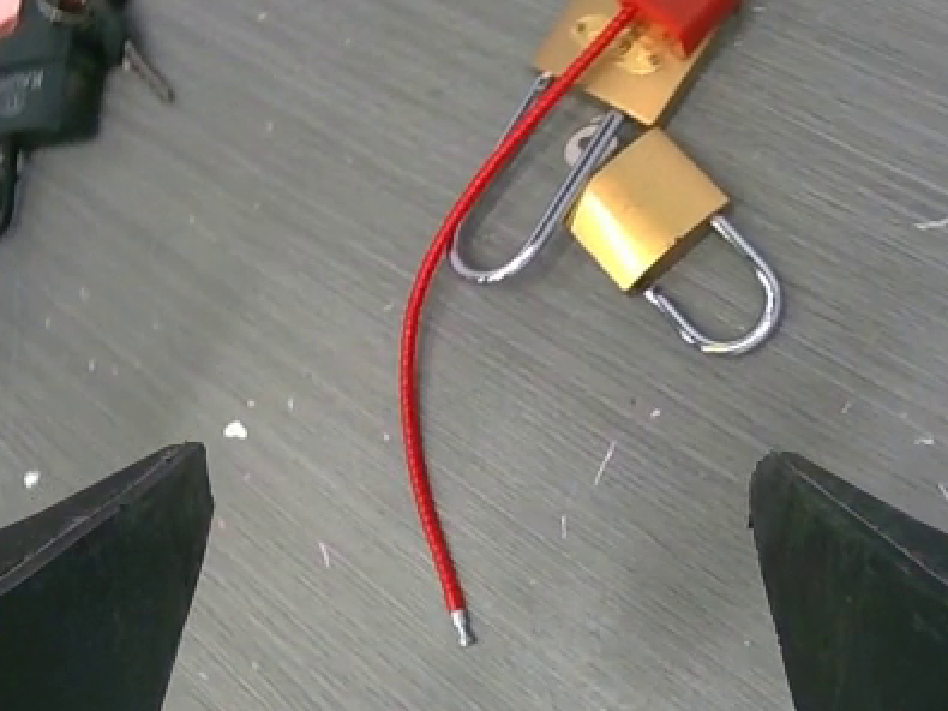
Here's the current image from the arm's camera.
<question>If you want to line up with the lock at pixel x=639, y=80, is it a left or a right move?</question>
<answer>Going by the photo, right.</answer>
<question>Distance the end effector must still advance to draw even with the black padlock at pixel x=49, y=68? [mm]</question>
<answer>287 mm in the pointing direction.</answer>
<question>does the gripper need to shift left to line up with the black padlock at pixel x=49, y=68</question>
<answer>Yes.</answer>
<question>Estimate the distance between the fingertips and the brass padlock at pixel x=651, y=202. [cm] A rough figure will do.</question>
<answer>Something like 20 cm.</answer>
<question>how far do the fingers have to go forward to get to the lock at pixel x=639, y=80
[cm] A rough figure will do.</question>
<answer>Something like 21 cm.</answer>
